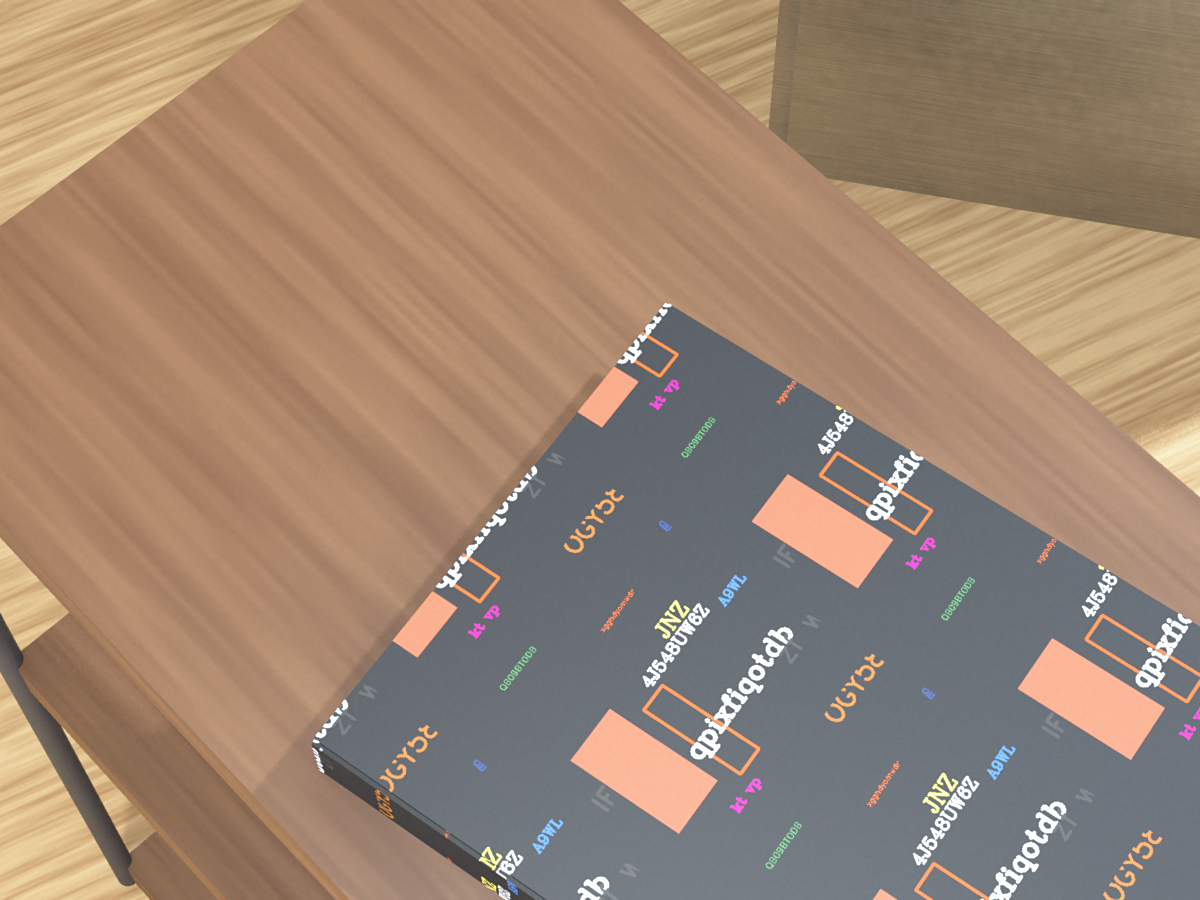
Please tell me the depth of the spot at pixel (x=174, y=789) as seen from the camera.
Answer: About 73.8 cm
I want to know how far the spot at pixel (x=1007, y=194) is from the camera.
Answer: About 105.7 cm
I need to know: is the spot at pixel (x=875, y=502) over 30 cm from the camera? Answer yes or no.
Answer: Yes
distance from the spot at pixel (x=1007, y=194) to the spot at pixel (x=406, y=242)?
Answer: About 50.5 cm
